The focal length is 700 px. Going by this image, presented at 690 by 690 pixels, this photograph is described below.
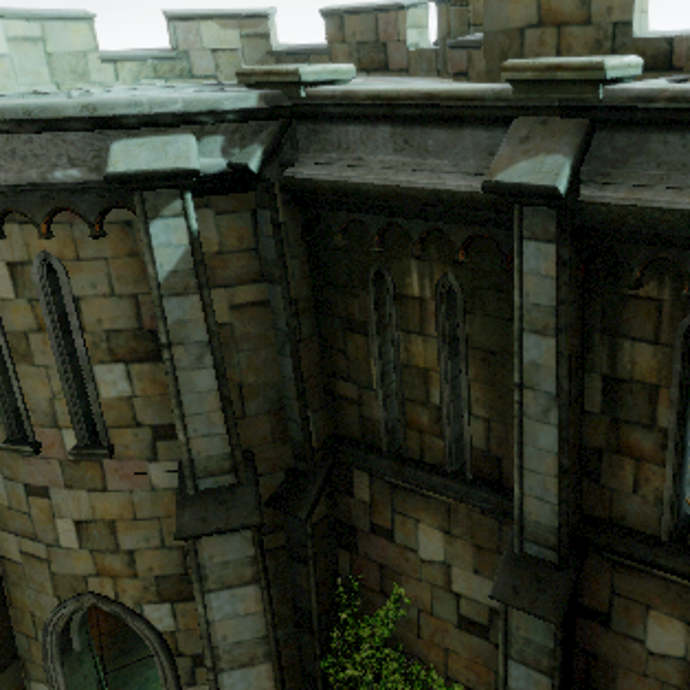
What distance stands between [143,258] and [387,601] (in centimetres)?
545

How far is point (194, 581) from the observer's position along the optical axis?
9587 millimetres

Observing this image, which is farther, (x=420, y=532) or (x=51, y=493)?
(x=51, y=493)

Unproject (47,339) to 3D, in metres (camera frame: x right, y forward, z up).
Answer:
(-3.42, 9.26, 0.10)

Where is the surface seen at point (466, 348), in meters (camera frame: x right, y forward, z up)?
(1.39, 7.74, -0.03)

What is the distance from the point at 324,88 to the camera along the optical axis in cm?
752

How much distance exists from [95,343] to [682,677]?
25.2ft

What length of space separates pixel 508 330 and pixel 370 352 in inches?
81.7

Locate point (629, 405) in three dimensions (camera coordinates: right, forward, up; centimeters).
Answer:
(283, 662, -60)

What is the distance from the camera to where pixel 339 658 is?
10690 millimetres

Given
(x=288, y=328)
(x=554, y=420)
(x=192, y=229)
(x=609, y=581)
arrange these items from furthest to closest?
(x=288, y=328) → (x=192, y=229) → (x=609, y=581) → (x=554, y=420)

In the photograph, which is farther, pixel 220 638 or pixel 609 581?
pixel 220 638

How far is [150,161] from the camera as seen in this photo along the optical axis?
7.68 meters

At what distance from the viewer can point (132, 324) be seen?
9004 mm

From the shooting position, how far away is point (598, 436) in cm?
698

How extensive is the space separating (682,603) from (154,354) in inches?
262

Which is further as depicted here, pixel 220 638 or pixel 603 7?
pixel 220 638

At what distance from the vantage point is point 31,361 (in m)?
9.46

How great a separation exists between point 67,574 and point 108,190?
5.46 meters

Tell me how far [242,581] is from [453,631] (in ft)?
9.20

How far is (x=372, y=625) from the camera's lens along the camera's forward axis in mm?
10086

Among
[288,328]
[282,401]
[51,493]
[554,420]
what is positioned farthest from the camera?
[51,493]

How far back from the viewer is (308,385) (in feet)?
30.6
